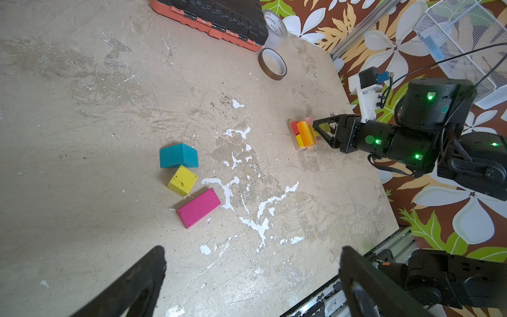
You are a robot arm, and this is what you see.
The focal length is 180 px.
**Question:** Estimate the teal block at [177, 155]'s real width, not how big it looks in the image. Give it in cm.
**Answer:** 3.2

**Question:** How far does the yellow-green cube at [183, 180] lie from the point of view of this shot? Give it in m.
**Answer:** 0.254

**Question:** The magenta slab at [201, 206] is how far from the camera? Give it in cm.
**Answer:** 26.9

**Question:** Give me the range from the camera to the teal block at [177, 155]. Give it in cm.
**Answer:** 26.8

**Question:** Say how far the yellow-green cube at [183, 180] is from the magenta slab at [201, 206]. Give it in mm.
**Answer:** 47

